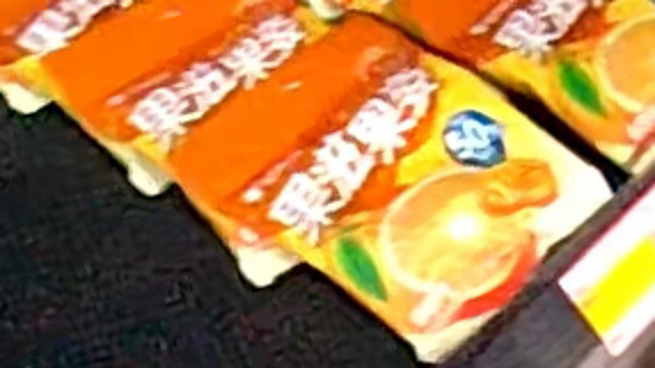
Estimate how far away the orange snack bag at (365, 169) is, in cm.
48.6
